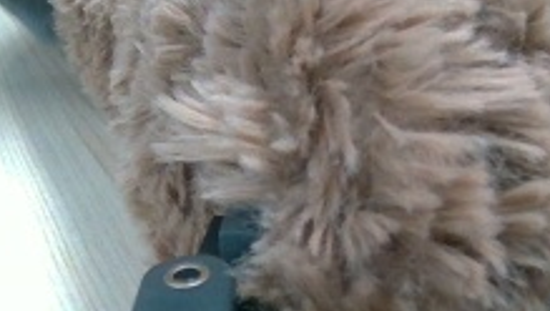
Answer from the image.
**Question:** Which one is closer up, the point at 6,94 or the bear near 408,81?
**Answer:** The bear near 408,81

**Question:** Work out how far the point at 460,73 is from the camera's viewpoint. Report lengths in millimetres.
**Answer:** About 71 mm

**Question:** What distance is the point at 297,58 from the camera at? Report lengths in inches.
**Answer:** About 3.0 in

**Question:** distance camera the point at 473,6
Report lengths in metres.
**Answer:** About 0.073 m

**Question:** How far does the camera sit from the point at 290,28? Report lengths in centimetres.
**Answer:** About 7.8 cm

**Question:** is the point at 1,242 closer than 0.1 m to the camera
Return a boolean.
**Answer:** False

